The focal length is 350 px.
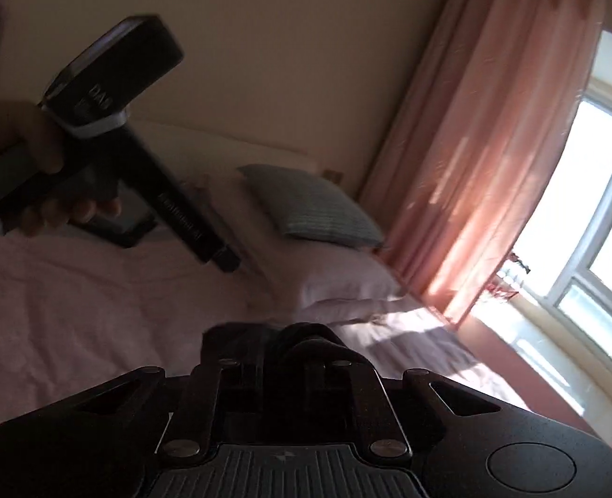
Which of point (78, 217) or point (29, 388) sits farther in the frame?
point (29, 388)

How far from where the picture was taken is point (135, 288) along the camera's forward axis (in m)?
0.749

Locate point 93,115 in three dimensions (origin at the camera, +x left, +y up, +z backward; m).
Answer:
(0.128, 0.083, -0.177)

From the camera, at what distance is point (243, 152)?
4.707 feet

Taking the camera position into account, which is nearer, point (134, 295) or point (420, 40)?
point (134, 295)

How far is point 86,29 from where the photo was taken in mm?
816

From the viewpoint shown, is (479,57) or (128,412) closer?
(128,412)

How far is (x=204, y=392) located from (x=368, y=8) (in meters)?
1.544

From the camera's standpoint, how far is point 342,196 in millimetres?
1095

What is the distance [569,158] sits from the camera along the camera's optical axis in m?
1.374

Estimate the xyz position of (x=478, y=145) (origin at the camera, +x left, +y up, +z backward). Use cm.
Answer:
(-69.6, 41.9, -126.2)

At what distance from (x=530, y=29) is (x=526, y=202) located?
0.728 metres

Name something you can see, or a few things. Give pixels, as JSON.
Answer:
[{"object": "pants", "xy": [234, 336]}]

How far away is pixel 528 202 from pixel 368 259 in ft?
2.521

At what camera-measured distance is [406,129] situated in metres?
1.500

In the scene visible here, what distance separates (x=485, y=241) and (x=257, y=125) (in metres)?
1.036

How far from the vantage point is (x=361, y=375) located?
0.295 feet

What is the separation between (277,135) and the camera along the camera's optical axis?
1.415 m
